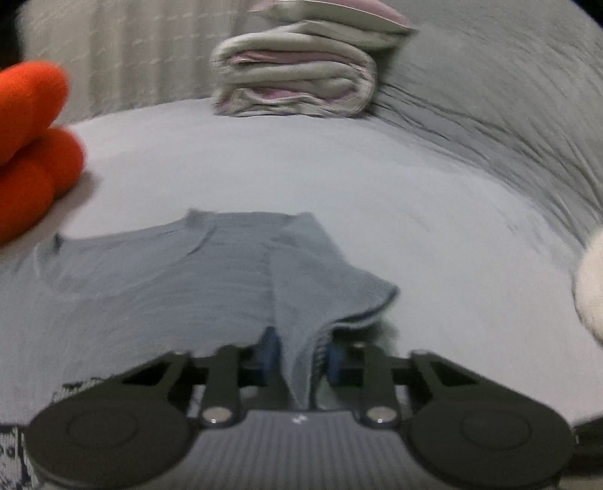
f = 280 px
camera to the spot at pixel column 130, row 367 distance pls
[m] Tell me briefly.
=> The distance from the camera to the spot at pixel column 130, row 367 is 0.133 m.
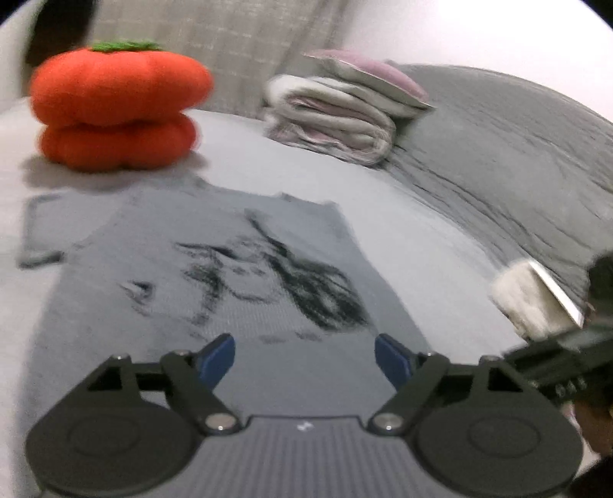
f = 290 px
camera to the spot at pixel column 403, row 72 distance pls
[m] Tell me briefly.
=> The distance from the camera to the spot at pixel column 403, row 72 is 1.133 m.
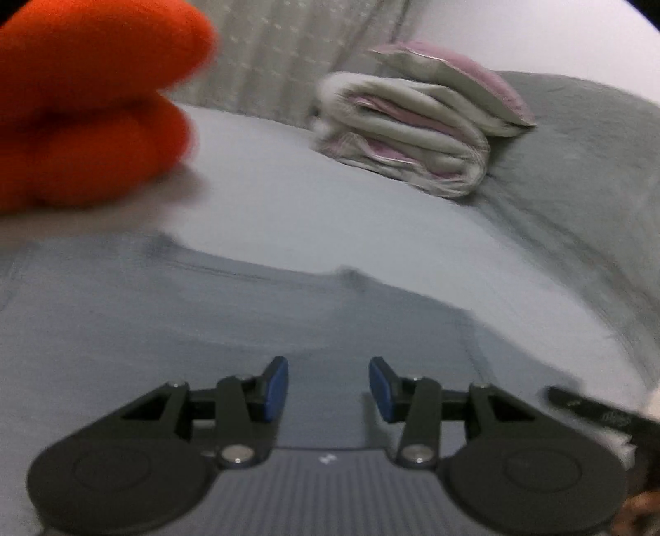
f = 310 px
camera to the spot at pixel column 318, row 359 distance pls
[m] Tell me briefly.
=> The distance from the camera to the spot at pixel column 318, row 359 is 0.169 m.
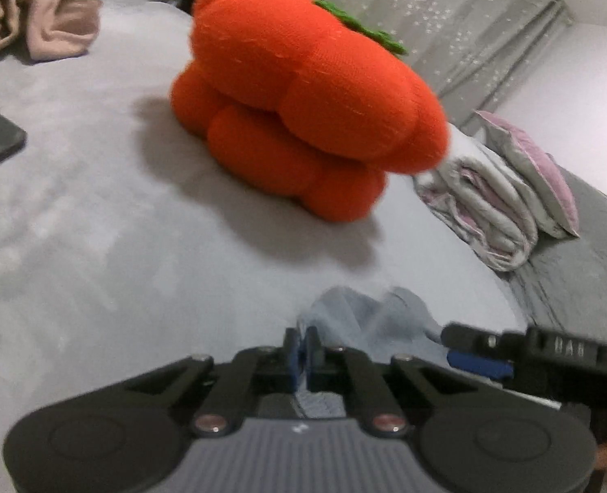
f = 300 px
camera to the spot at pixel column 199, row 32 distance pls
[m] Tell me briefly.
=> The distance from the camera to the spot at pixel column 199, row 32 is 0.212 m.
